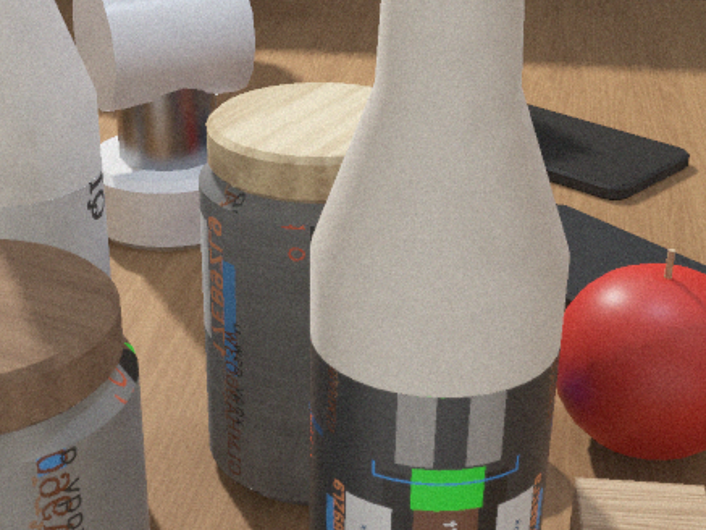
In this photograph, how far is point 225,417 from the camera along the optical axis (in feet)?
1.47

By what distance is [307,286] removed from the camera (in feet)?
1.34

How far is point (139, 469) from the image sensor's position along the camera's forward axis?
0.32 metres

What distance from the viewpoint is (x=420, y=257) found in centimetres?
28.9

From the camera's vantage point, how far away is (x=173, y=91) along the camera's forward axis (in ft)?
2.01

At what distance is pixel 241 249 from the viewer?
0.41 metres

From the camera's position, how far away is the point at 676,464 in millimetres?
481

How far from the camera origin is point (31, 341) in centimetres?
29.1
